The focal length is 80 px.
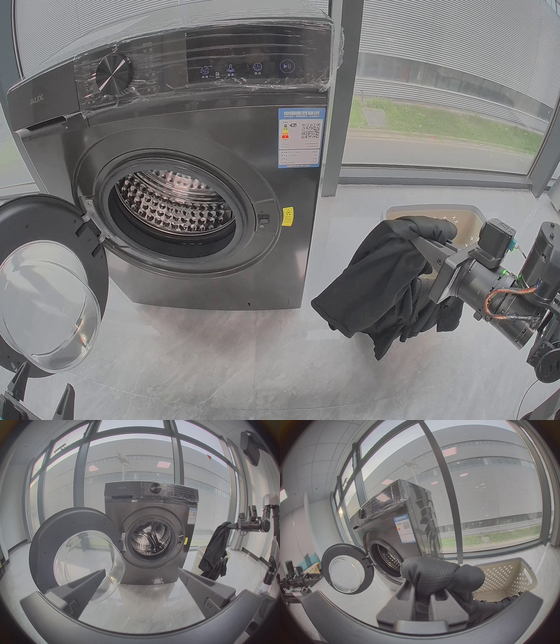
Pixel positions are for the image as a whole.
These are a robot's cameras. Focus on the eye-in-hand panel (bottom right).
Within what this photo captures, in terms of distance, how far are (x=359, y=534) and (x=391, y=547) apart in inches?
12.82

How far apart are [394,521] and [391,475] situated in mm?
1016

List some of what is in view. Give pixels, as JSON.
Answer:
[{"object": "basket", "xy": [507, 578]}, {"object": "bunched cloth", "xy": [437, 574]}]

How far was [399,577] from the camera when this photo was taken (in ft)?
1.517

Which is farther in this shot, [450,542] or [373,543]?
[450,542]

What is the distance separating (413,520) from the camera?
10.67 inches

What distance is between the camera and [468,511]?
713 mm

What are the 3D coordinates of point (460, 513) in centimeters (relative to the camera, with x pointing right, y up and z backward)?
(43.6, 20.3, -76.0)

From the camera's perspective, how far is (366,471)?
1.046 m

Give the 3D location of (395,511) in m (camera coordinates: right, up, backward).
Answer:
(-0.090, 0.074, -0.265)

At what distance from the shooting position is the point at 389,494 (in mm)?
246

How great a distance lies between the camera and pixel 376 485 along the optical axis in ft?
3.473

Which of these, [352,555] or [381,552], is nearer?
[352,555]

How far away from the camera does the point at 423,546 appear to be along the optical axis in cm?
30.9

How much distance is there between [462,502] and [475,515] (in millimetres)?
196

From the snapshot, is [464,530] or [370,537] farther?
[464,530]

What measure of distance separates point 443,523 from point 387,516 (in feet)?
2.280

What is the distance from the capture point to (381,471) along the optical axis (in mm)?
919
